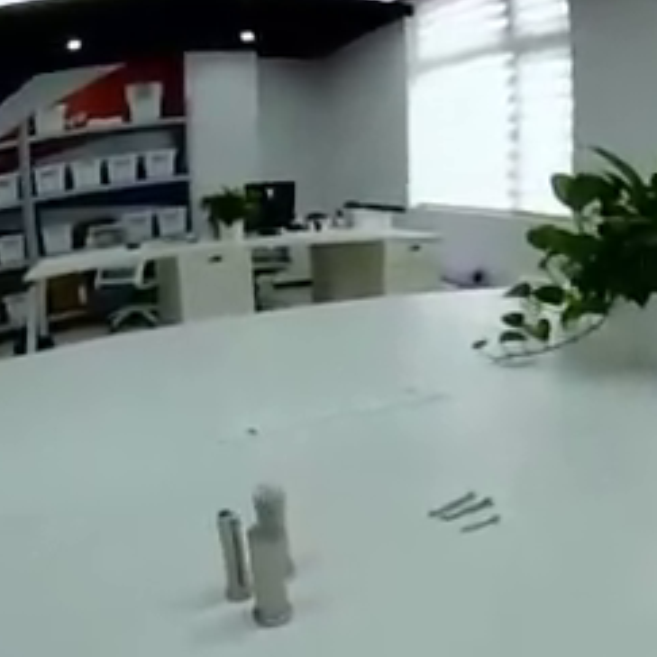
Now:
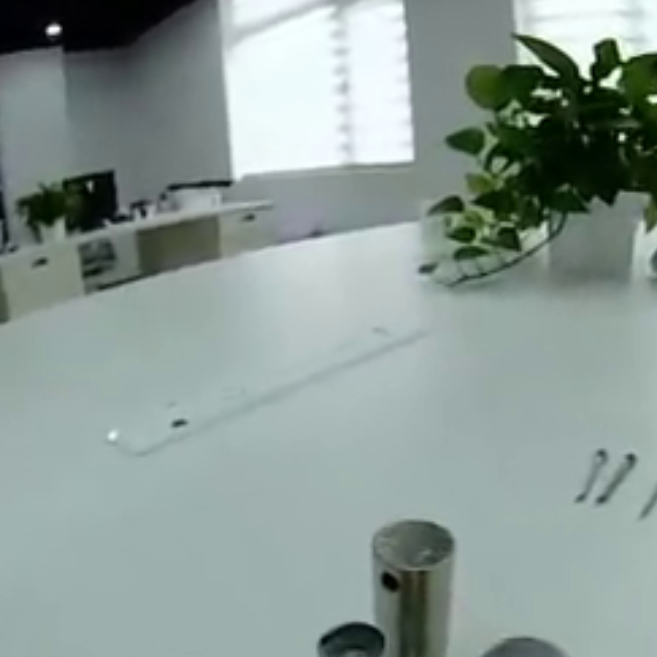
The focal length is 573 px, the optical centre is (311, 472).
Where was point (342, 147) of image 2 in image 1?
[509, 192]
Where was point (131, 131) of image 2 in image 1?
[318, 142]
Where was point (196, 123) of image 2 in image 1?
[378, 145]
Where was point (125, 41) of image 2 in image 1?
[319, 55]
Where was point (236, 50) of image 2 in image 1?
[419, 81]
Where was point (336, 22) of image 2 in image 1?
[511, 69]
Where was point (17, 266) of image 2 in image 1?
[193, 258]
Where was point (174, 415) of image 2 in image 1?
[249, 424]
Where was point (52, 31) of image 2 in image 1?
[246, 37]
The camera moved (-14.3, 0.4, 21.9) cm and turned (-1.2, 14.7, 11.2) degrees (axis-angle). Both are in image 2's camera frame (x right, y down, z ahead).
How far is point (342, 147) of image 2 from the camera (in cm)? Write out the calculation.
Same point in image 1: (509, 192)
Lens distortion: too large to triangulate
Depth ≈ 304.8 cm
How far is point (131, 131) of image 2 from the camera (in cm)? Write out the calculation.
Same point in image 1: (318, 142)
Lens distortion: too large to triangulate
Depth ≈ 452.7 cm
